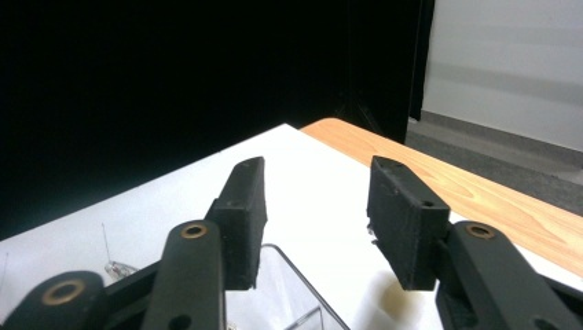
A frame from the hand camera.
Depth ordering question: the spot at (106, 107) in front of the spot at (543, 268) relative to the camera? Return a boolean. false
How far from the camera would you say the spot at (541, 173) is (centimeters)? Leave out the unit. 126.2
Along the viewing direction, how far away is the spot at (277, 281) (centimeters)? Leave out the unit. 15.8
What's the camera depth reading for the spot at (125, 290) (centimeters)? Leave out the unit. 6.2
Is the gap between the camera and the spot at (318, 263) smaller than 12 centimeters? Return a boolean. false
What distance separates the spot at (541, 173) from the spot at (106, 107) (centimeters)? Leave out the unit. 159.5
